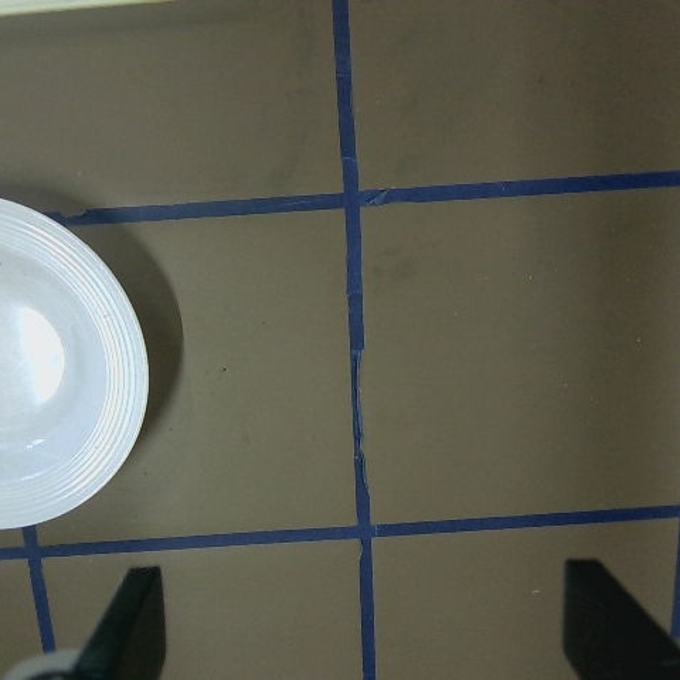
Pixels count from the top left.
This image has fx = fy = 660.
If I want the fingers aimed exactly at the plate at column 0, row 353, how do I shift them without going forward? Left: 223 millimetres and up: 17 millimetres
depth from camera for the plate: Approx. 447 millimetres
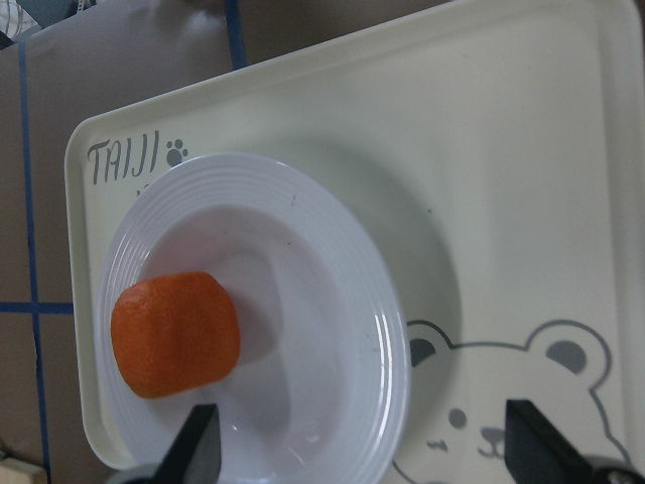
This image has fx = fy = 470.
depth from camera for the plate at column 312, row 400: Approx. 279 millimetres
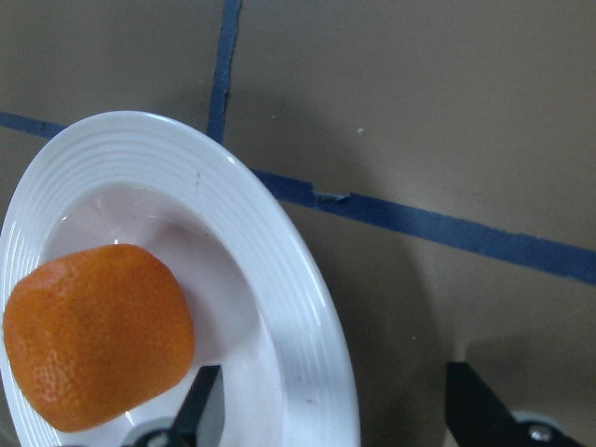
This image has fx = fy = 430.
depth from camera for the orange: Approx. 157 millimetres
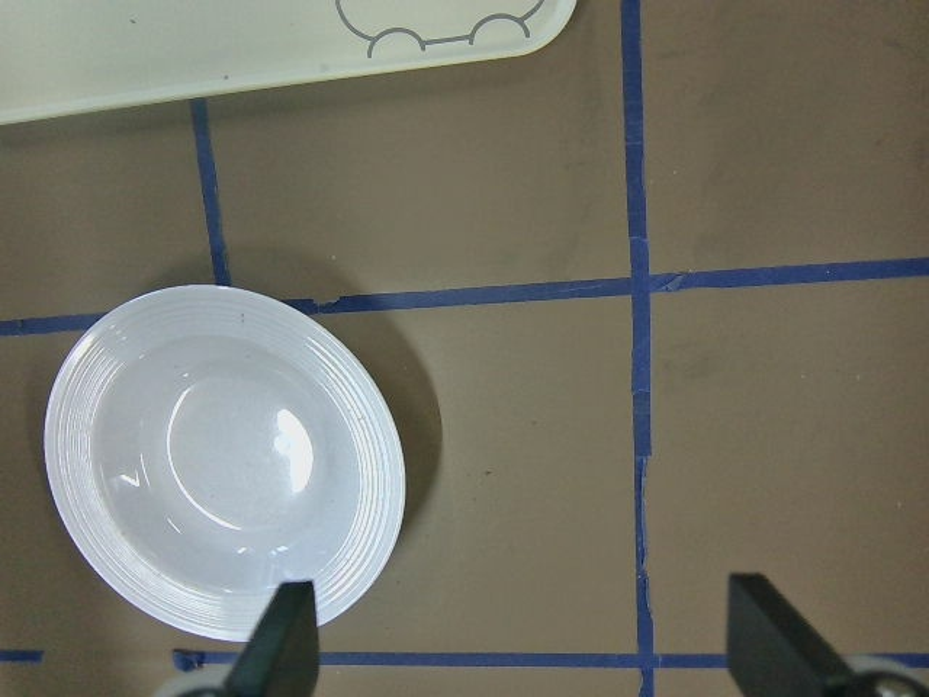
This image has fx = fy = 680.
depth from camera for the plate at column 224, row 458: Approx. 426 millimetres
